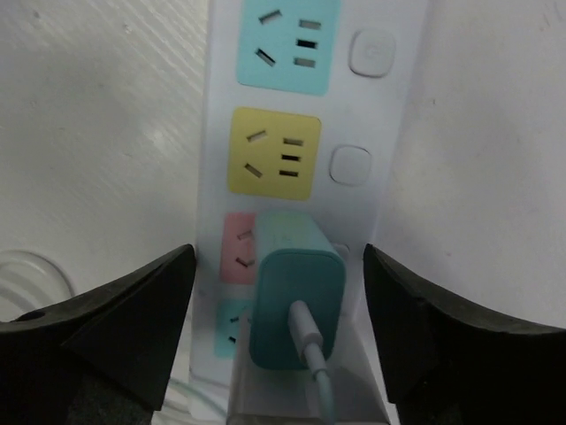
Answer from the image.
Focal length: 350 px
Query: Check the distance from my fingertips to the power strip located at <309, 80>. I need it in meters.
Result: 0.071 m.
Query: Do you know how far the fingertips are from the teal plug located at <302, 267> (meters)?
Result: Looks like 0.040 m.
